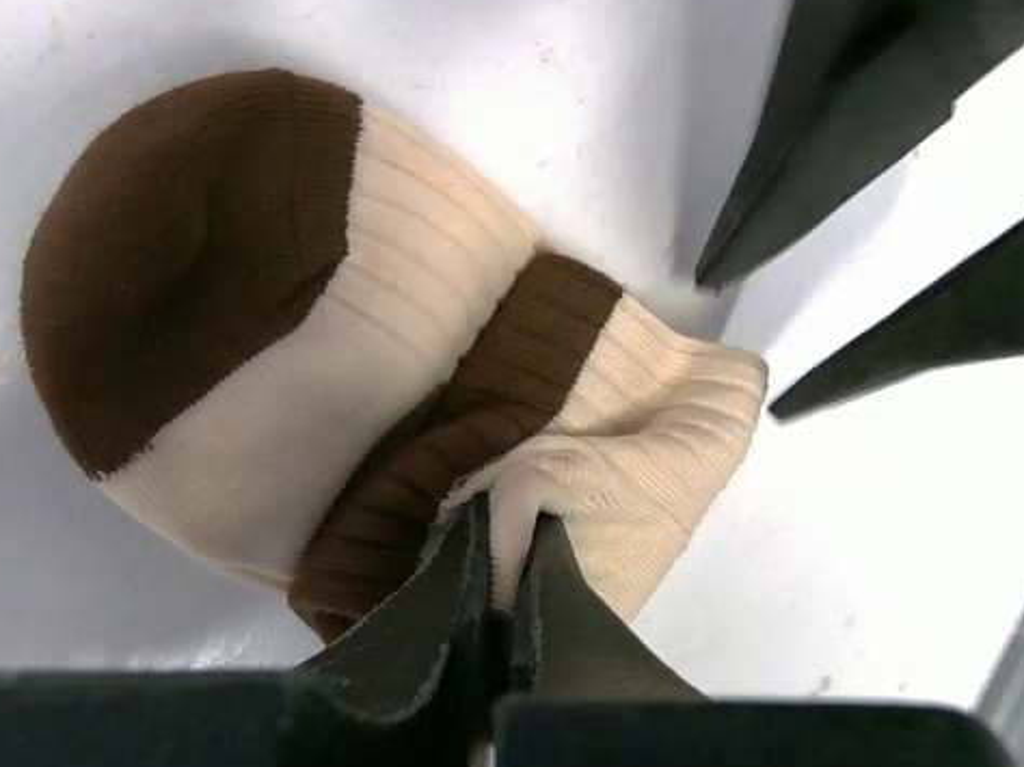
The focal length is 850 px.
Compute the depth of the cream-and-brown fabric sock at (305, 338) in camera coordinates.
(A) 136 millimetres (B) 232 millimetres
(A)
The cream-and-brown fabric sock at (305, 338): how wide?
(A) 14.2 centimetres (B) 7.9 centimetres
(B)
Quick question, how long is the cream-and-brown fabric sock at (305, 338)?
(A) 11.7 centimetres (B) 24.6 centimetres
(A)
